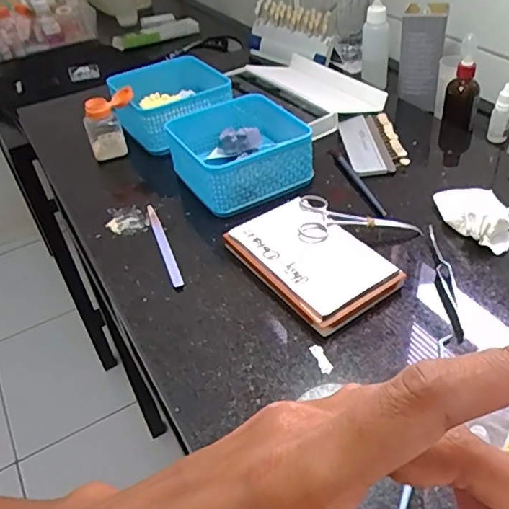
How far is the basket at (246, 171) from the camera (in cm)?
60.7
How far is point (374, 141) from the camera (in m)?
0.65
